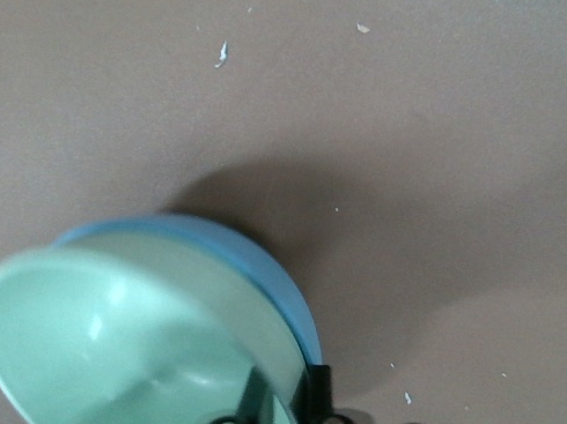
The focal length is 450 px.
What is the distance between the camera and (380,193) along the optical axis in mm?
187

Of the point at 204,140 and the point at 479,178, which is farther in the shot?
the point at 204,140

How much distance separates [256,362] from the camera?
13.5 centimetres

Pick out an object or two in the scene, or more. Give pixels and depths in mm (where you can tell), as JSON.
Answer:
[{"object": "blue bowl", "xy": [277, 266]}, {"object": "green bowl", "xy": [119, 340], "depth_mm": 204}]

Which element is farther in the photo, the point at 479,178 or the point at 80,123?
the point at 80,123

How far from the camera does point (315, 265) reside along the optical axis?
20.3 cm

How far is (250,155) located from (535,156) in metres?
0.115

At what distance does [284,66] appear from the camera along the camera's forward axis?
7.10 inches

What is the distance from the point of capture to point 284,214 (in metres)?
0.199

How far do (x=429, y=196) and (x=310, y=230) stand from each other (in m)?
0.053

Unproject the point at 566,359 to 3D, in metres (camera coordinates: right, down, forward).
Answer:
(0.128, 0.067, 0.189)

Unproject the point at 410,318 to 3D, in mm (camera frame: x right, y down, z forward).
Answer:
(58, 49, 201)

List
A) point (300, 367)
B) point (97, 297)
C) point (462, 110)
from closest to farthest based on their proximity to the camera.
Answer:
point (300, 367) → point (462, 110) → point (97, 297)

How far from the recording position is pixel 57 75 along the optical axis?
0.668ft

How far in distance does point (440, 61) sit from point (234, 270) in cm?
10.9

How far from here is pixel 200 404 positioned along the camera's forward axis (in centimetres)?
20.7

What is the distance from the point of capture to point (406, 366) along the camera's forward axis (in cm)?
20.9

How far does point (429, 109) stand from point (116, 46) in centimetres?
13.1
